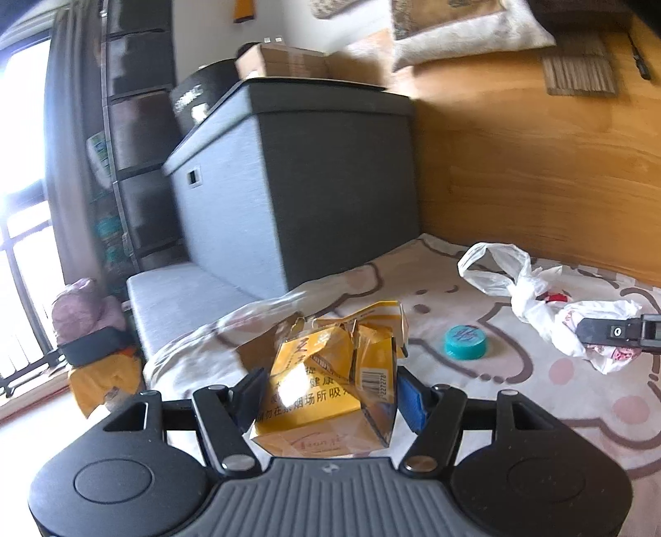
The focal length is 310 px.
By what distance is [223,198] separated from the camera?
54.6 cm

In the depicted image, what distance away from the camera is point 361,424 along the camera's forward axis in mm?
108

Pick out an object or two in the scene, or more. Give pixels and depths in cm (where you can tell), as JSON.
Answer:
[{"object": "patterned bedsheet", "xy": [557, 413]}, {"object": "cardboard box", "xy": [285, 62], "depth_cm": 58.0}, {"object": "teal round lid", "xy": [465, 341], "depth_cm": 30.9}, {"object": "dark grey storage box", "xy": [298, 174], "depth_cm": 43.3}, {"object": "crushed yellow carton", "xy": [326, 384], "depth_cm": 11.5}, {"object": "wooden headboard", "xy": [537, 165], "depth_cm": 41.1}]

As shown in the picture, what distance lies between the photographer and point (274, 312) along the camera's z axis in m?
0.432

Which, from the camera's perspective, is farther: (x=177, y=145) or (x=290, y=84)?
(x=177, y=145)

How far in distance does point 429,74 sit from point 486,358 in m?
0.556

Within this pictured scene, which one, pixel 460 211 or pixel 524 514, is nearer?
pixel 524 514

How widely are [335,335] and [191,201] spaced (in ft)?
2.467

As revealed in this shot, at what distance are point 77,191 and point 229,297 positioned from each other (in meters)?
1.255

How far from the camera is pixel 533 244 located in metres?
0.475

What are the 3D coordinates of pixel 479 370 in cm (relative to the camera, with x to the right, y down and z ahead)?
(15.4, 7.1, 28.4)

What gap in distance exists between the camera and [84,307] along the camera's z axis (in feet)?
3.040

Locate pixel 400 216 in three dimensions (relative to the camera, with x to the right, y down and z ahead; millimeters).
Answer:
(144, -170, 596)

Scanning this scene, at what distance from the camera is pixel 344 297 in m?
0.488

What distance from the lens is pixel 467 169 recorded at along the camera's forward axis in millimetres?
523

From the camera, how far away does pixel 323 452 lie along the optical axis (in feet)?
0.377

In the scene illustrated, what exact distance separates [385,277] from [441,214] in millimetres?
214

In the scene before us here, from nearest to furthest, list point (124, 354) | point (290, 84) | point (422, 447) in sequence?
point (422, 447), point (290, 84), point (124, 354)
